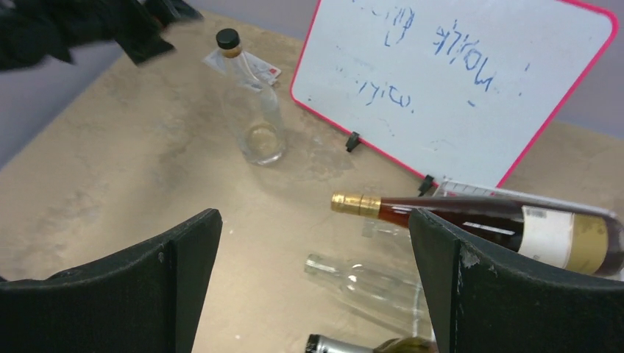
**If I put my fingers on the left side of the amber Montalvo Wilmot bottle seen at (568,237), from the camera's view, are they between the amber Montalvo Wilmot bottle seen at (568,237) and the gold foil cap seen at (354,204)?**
yes

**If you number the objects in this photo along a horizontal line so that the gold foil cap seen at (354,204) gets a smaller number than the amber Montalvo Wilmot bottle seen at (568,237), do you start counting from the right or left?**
left

